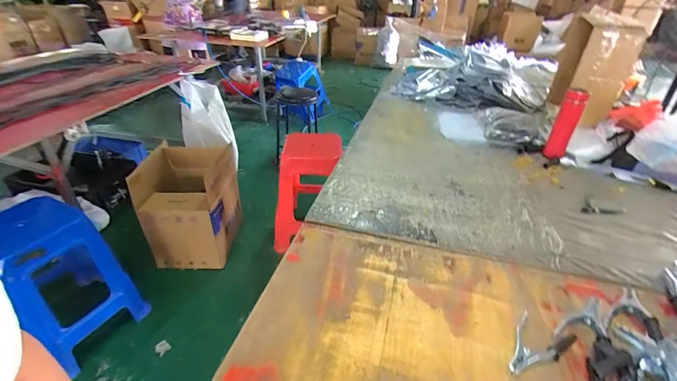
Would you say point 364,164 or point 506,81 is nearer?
point 364,164

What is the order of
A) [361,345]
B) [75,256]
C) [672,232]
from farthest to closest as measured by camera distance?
1. [75,256]
2. [672,232]
3. [361,345]

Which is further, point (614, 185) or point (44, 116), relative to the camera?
point (44, 116)

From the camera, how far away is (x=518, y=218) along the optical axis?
88.5cm

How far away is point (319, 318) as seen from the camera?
61.6cm

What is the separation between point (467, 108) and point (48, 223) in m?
1.678

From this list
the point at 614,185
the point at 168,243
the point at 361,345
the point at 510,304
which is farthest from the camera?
the point at 168,243

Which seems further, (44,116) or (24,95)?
(24,95)

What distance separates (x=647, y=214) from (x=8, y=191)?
258.4cm

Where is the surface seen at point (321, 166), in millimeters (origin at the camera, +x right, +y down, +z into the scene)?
(-84, -120, 1674)

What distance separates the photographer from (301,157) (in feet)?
5.382

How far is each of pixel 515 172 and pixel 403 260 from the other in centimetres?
58.5

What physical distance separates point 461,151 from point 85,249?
4.496 ft

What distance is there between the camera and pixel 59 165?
131.5 centimetres

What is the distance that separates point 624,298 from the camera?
65.1 centimetres

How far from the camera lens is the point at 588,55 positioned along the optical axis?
4.147ft

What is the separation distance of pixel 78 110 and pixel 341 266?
1351mm

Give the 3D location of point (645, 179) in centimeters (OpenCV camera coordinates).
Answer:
(95.0, -3.4, 105.9)

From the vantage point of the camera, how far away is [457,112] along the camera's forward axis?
4.861 ft

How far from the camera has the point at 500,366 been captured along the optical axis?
0.545 metres

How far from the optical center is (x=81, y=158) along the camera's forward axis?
2.008 m

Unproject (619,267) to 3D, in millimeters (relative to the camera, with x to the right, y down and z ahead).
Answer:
(623, 170, 756)

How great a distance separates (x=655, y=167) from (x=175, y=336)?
1786 mm
